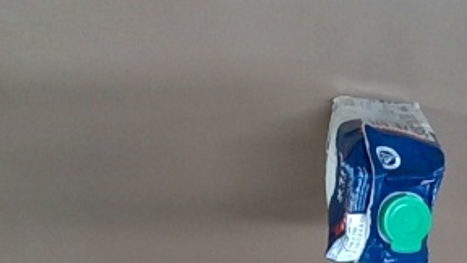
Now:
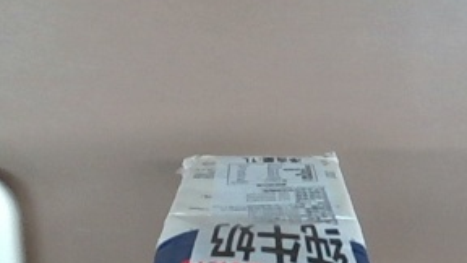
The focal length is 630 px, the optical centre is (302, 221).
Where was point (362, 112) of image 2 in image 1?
[182, 7]
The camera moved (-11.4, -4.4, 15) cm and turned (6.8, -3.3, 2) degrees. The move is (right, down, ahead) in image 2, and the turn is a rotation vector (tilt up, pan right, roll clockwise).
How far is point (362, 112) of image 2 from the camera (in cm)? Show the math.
In image 1: (182, 7)
Lens distortion: small
With the camera's turn undone = (182, 7) rotated by (-6.8, 3.3, -2) degrees = (217, 93)
Parallax in x = 217 − 362 = -145 px
Pixels from centre = 217 − 302 = -85 px
Depth = (focal length × move right − pixels from centre × move ahead) ÷ parallax = (630 × (-11.4) − (-85) × 15) ÷ (-145) = (-7182 − (-1275)) ÷ (-145) = -5907 ÷ (-145) = 40.7 cm
